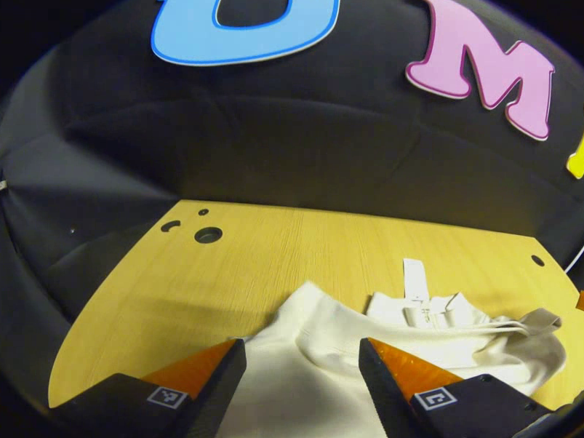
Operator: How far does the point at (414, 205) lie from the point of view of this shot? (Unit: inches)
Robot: 17.0
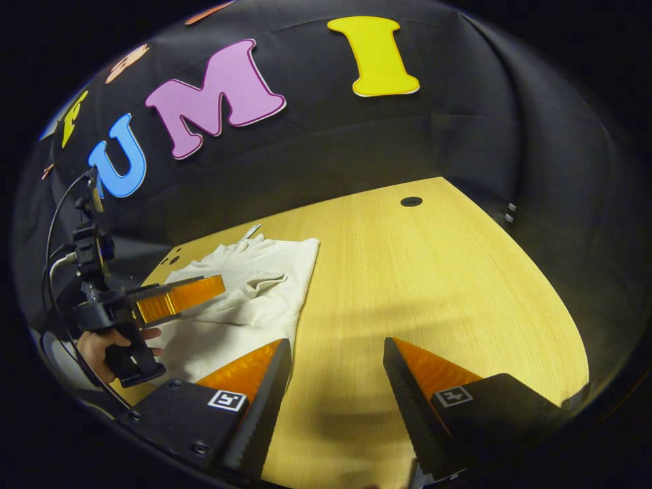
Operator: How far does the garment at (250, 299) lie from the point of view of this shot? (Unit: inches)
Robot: 13.1
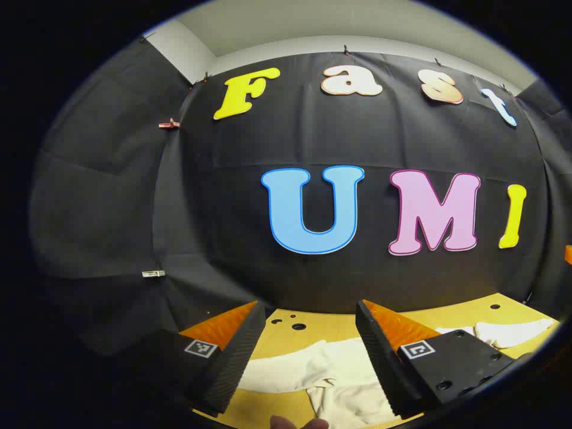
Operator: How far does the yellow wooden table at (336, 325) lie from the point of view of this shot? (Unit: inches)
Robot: 22.8
